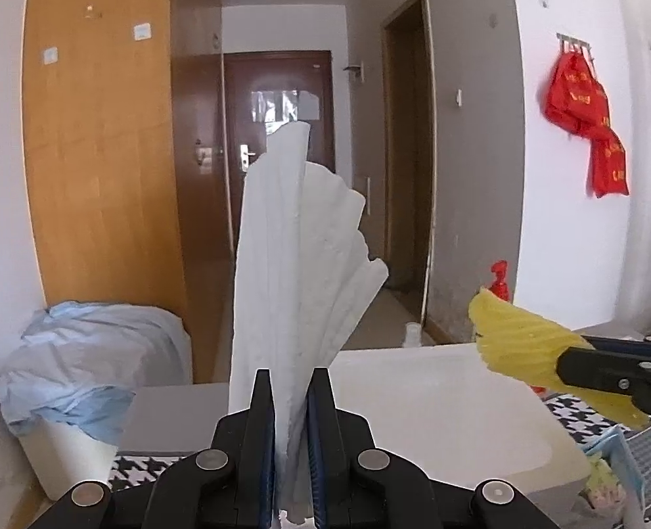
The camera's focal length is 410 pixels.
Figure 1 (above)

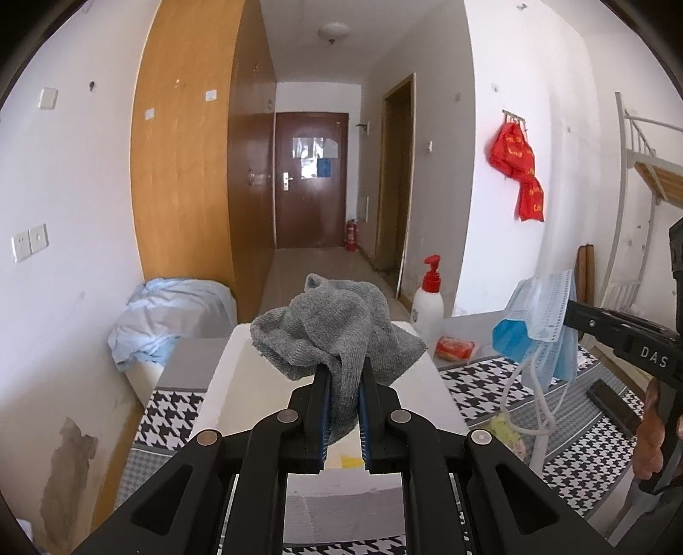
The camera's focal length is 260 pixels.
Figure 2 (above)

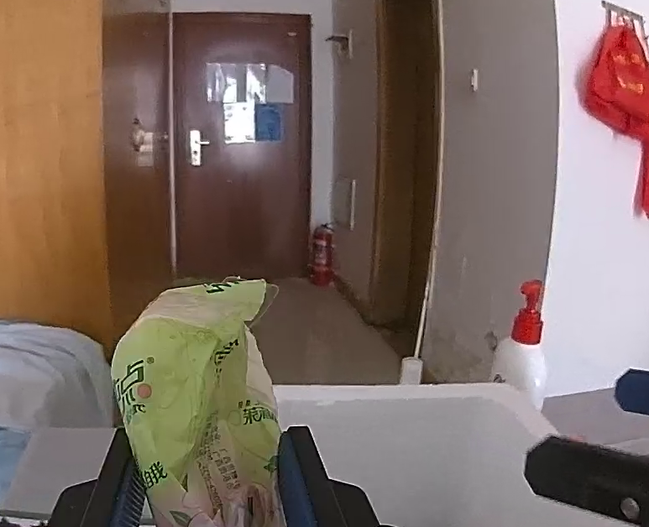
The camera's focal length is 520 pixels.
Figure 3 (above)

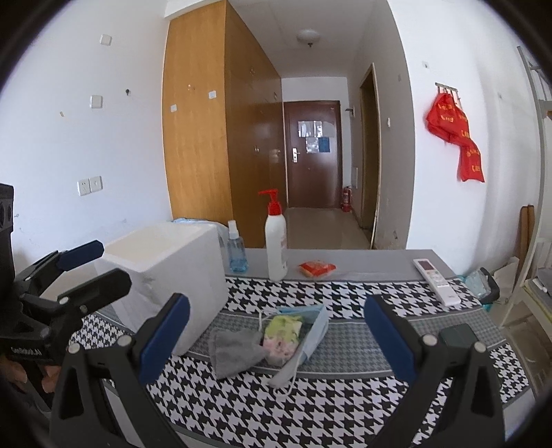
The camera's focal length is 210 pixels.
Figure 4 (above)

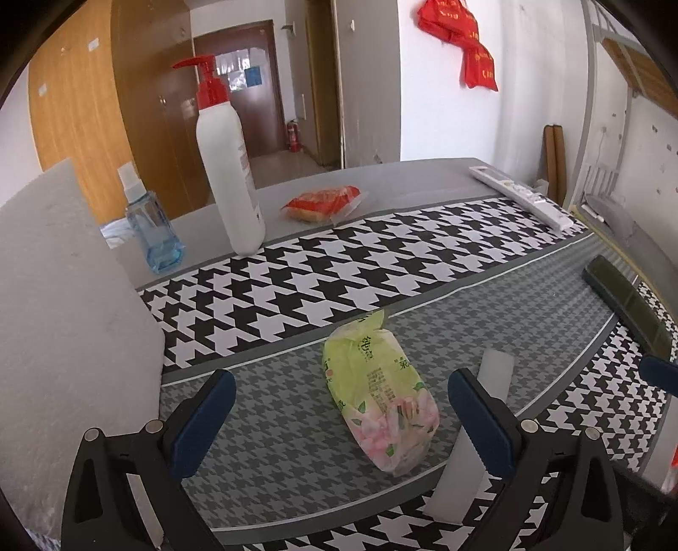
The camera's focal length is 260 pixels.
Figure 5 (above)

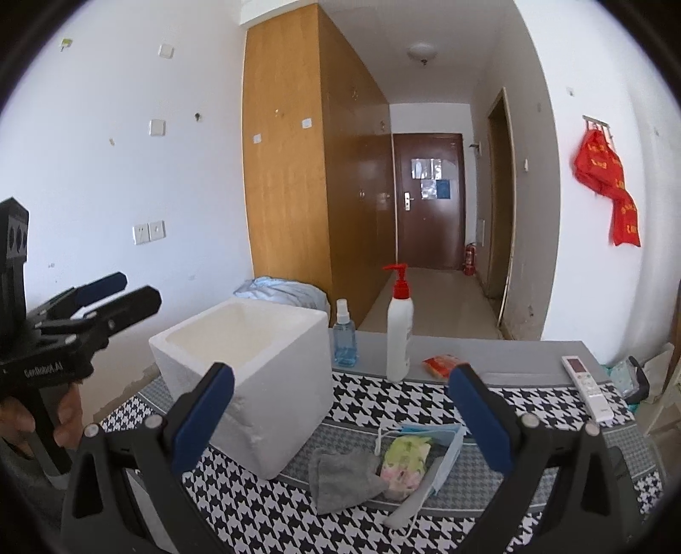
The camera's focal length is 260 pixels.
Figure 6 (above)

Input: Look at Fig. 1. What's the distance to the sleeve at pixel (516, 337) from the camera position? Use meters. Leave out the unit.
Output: 0.184
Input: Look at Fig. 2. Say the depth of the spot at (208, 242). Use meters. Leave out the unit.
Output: 1.222
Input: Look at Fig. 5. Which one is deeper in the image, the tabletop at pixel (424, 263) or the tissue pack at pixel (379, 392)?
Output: tabletop
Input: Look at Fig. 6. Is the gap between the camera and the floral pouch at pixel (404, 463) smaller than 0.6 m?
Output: Yes.
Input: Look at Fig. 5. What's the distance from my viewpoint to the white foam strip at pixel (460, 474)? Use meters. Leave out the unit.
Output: 0.096
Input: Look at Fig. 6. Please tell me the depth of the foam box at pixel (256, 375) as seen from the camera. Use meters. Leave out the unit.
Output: 0.218
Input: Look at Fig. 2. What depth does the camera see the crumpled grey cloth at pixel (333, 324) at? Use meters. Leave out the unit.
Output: 0.114
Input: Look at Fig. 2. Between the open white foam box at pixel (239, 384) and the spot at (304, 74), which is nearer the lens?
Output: open white foam box at pixel (239, 384)
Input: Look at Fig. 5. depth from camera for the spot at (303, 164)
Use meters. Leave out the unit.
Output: 2.650
